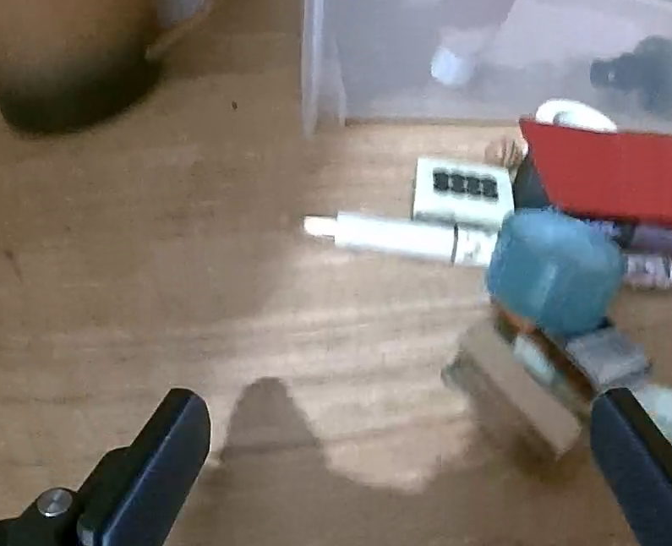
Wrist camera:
the point at x=254, y=147 distance to camera:
202 mm
depth of the point at x=328, y=193:
188 mm
the point at x=5, y=144 distance from viewpoint:
202 mm
closer to viewer the point at x=281, y=346 vs the point at x=401, y=175:
The point at x=281, y=346
real distance the point at x=328, y=193 to the point at x=234, y=292:
53 mm
